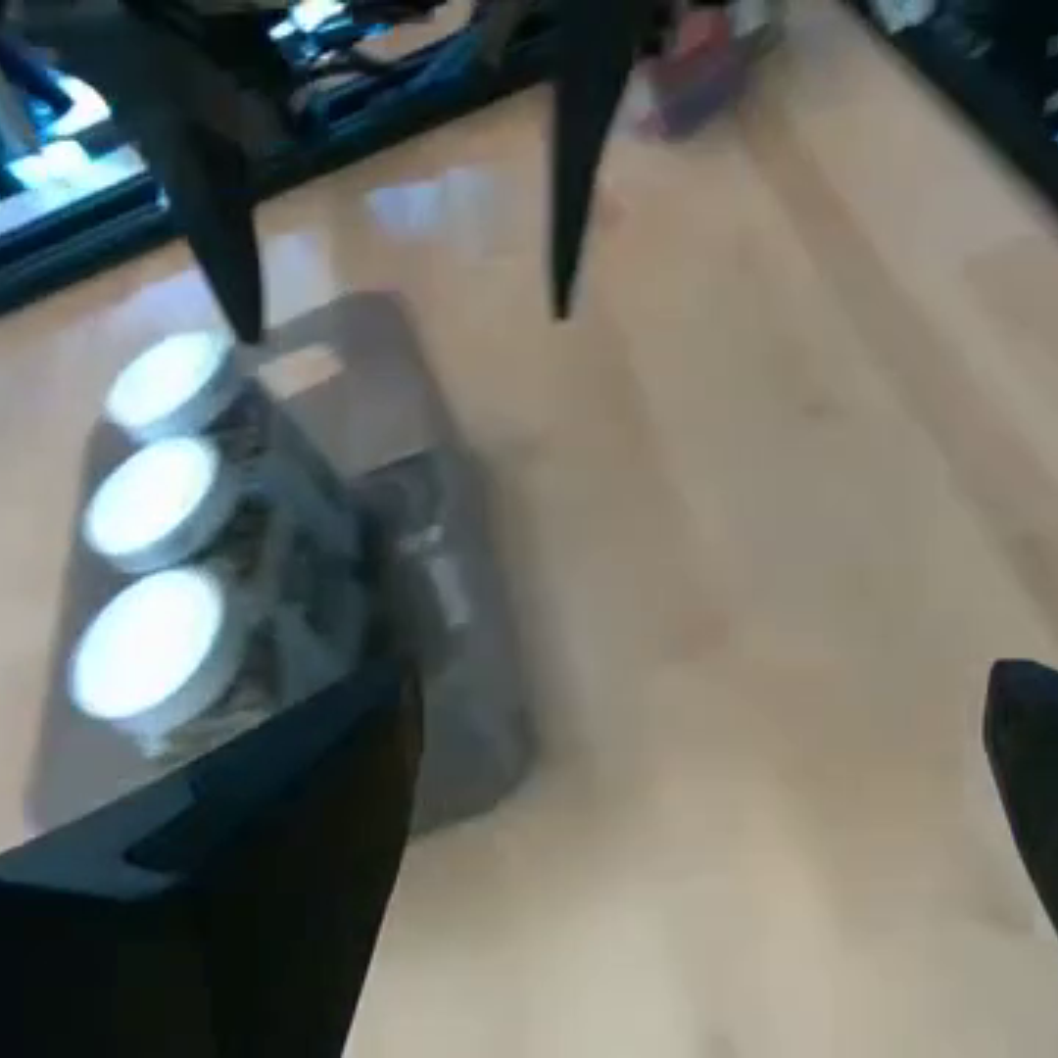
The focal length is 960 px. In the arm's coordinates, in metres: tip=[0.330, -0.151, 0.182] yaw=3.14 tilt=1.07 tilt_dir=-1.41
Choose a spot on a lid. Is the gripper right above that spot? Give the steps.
Lid: at (160, 509)
Spot straight below the gripper: (844, 1053)
Gap right in the picture ≈ -0.167 m
Gap up in the picture ≈ 0.133 m
Picture right, in the arm's axes = (cos(yaw), sin(yaw)) = (cos(3.14), sin(3.14)) = (-1.000, 0.002)
Picture up, in the arm's axes = (-sin(yaw), cos(yaw)) = (-0.002, -1.000)
Move = gap right × picture right + gap up × picture up = -0.167 × (-1.000, 0.002) + 0.133 × (-0.002, -1.000) = (0.167, -0.133) m
Target = tip + move = (0.330, -0.151) + (0.167, -0.133) = (0.497, -0.284) m
Length of the move = √(0.167² + (-0.133)²) = 0.213 m
Lined up (within 0.02 m)? 0.213 ≥ 0.02, so no
